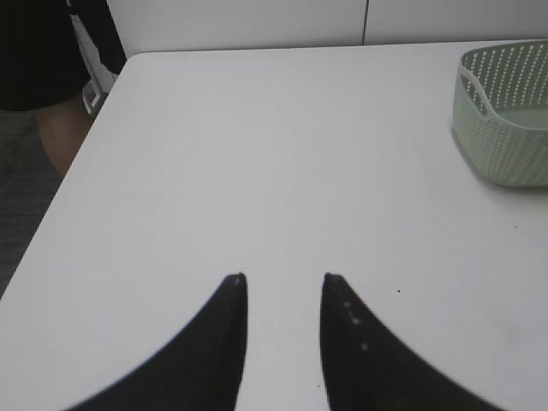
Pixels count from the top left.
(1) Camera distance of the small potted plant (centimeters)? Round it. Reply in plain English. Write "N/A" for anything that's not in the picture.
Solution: N/A
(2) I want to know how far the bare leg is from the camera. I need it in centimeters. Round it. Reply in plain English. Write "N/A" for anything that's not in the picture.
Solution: Relative to the camera, the bare leg sits at a depth of 101cm.
